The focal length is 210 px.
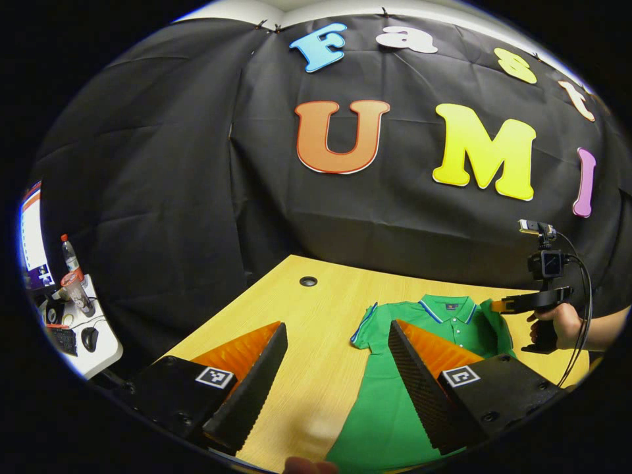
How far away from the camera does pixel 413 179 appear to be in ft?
1.702

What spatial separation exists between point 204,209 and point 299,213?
320 mm

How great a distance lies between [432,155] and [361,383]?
2.052ft

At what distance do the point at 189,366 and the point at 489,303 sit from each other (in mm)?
518

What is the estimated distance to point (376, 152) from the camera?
53.7 centimetres

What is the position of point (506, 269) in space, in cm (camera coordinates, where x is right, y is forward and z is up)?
(61.0, 46.4, -11.8)

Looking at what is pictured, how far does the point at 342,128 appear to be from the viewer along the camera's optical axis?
1.816 feet

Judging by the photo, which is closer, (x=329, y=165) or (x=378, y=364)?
(x=378, y=364)

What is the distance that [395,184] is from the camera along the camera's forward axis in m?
0.544

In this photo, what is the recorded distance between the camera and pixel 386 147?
52.3 centimetres

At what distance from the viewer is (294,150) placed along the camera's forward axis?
2.066 ft

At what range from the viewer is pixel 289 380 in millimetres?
268

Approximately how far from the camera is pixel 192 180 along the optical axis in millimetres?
560

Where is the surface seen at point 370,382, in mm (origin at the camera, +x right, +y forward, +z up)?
(81, 258, -270)

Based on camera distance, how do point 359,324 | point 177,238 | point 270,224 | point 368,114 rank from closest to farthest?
point 359,324
point 368,114
point 177,238
point 270,224

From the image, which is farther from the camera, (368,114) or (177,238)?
(177,238)

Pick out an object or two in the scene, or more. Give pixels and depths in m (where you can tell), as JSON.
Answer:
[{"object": "bottle", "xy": [70, 254]}, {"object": "green polo shirt", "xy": [380, 394], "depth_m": 0.228}, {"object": "monitor", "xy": [31, 237]}, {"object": "white side desk", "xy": [107, 349]}, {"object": "wooden table", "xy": [289, 309], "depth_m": 0.464}]

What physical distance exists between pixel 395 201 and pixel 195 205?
61.4cm
